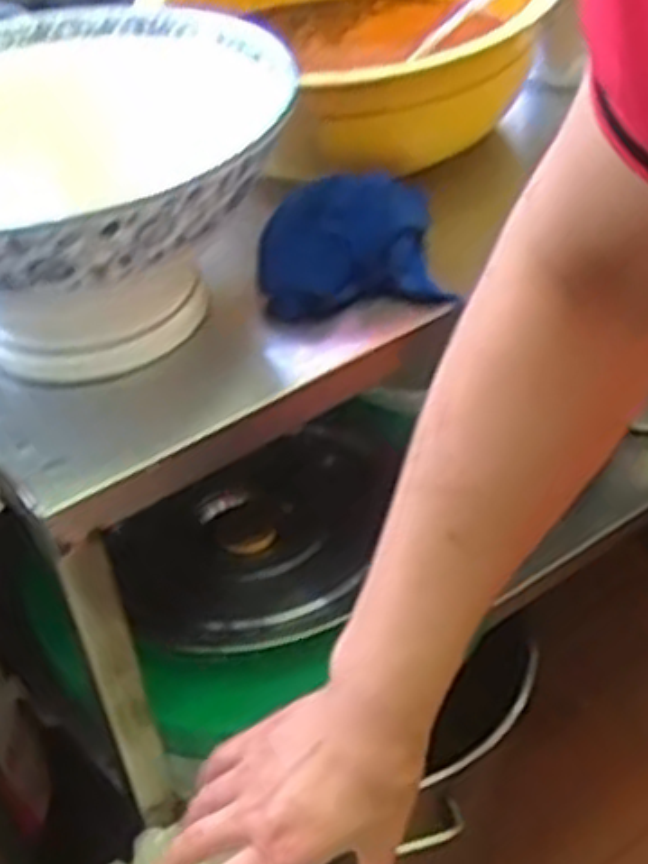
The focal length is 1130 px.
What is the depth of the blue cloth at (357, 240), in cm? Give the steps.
Edges: (261, 297), (458, 297)
True size ≈ 13.0 cm
Size in the image = 458 - 261 = 197 px
Depth = focal length * true size / size in the image = 1130 * 13.0 / 197 = 74.6 cm
